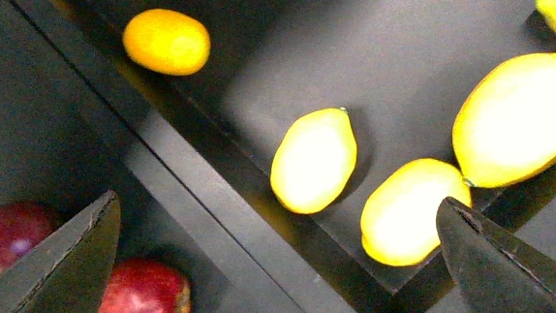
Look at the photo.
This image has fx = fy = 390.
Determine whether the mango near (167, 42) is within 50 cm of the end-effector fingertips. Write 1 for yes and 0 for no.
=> 1
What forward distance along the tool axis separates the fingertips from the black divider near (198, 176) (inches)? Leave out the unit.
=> 6
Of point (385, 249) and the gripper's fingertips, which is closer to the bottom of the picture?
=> point (385, 249)
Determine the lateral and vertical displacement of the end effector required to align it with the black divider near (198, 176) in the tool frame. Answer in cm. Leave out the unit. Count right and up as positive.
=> -4, -11
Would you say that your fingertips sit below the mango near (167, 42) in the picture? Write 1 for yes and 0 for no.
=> 1
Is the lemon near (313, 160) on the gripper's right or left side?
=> right
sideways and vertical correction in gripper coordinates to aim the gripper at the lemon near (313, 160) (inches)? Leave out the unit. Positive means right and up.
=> 1, -3
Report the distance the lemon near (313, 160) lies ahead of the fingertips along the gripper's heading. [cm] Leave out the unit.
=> 14
